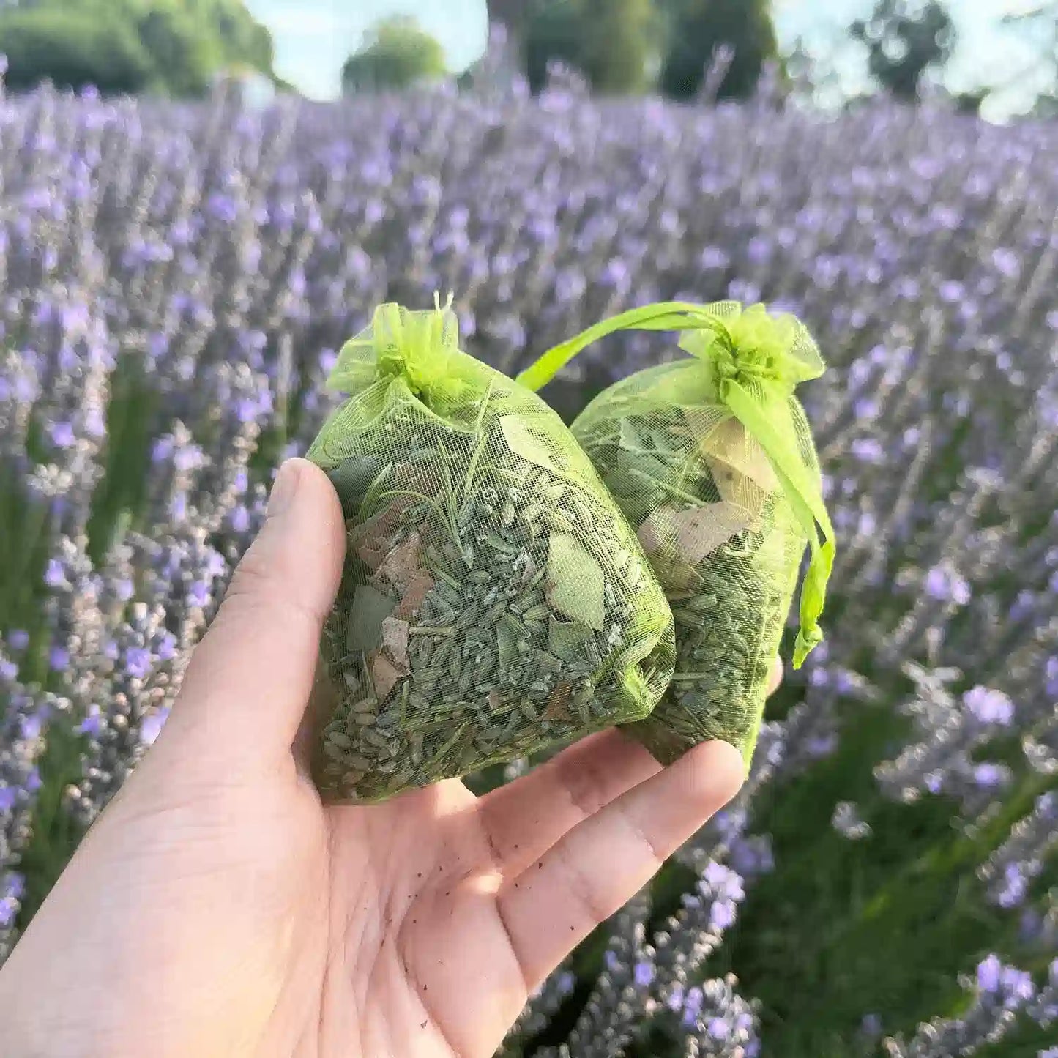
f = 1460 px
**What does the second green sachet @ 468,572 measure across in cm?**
approximately 6.4 centimetres

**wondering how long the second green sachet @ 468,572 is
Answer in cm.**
approximately 9.6 centimetres

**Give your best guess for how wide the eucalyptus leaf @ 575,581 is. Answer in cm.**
approximately 1.2 centimetres

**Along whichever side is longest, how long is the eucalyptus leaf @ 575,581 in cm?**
approximately 2.2 centimetres

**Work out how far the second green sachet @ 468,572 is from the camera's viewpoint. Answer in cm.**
approximately 30.3 centimetres

